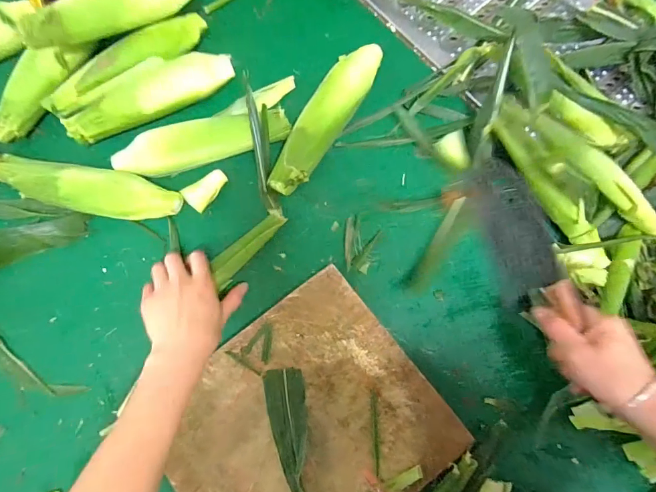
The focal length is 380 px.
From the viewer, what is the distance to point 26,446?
16.71 inches

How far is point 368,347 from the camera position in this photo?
1.484 ft

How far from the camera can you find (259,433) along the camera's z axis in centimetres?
43.0

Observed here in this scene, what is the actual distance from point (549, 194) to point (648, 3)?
322mm

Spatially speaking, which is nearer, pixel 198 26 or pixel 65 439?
pixel 65 439

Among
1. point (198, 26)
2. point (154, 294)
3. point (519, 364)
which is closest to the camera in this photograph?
point (154, 294)

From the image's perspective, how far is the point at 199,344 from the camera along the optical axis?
0.373 meters

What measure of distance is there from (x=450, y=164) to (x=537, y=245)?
0.490 feet

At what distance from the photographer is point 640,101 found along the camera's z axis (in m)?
0.525

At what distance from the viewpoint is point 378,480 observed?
42.0cm

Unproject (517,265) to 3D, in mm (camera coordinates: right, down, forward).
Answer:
(219, 22, 448)

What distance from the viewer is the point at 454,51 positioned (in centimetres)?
54.7

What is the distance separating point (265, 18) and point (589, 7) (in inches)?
18.21

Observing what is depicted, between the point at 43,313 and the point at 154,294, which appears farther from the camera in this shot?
the point at 43,313

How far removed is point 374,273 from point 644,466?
359 mm

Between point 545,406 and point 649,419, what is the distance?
129 millimetres

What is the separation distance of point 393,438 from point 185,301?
0.279 meters

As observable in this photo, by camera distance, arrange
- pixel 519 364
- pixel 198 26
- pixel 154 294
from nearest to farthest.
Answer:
pixel 154 294 → pixel 519 364 → pixel 198 26

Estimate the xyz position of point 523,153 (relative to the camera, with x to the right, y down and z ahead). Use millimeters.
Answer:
(233, -110, 460)

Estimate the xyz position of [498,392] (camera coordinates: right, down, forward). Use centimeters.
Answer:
(20.1, 17.4, 45.6)

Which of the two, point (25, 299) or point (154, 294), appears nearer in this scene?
point (154, 294)

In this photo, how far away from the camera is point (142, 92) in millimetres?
485

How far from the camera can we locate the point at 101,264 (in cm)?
48.0
